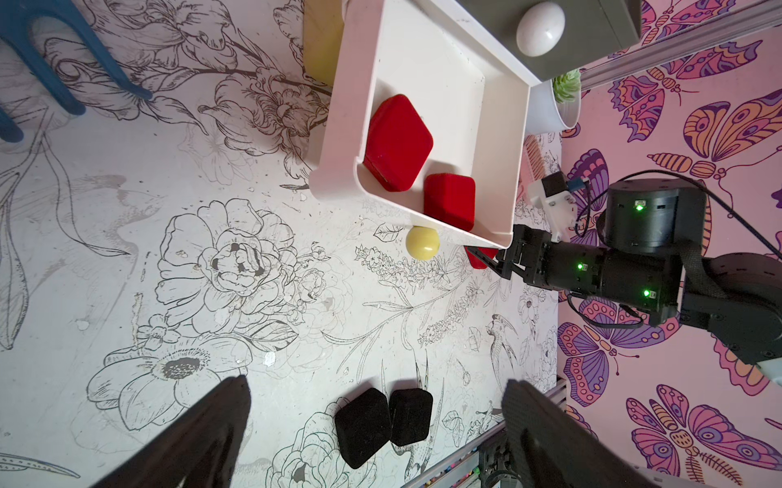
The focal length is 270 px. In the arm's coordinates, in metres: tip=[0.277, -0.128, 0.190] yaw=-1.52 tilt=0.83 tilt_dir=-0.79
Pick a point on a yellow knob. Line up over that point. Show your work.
Yellow knob: at (422, 242)
Going straight down, the gripper lands at: (243, 310)
Gap right in the picture ~ 0.108 m
Gap up in the picture ~ 0.054 m
Picture right, in the arm's axes = (cos(yaw), sin(yaw)) = (cos(-1.52), sin(-1.52)) = (0.051, -0.999)
Picture up, in the arm's axes = (-sin(yaw), cos(yaw)) = (0.999, 0.051)
Move = gap right * picture right + gap up * picture up = 0.108 * (0.051, -0.999) + 0.054 * (0.999, 0.051) = (0.059, -0.105) m
Target = tip + move = (0.277, -0.128) + (0.059, -0.105) = (0.336, -0.233) m
Length of the move = sqrt(0.059**2 + (-0.105)**2) = 0.120 m
Lined up to begin with (within 0.02 m)? 0.120 >= 0.02, so no
